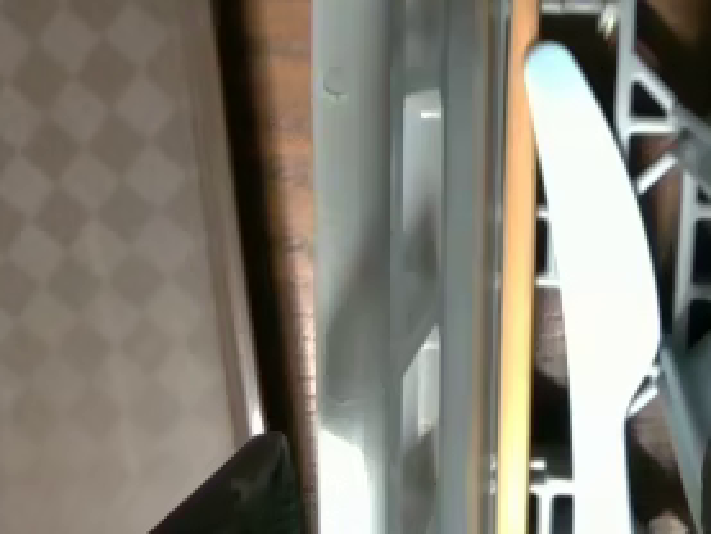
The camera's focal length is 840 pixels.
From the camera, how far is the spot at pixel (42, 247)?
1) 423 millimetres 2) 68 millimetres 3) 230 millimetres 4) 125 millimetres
3

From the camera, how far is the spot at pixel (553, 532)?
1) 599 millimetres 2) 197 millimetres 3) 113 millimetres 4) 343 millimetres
2

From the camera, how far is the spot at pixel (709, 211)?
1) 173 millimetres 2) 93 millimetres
1

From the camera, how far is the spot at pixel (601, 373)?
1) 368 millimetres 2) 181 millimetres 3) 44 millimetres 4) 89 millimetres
2

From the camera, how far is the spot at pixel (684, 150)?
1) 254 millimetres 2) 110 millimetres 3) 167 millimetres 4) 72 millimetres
3

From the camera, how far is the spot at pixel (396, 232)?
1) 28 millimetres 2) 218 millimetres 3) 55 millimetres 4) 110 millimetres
4

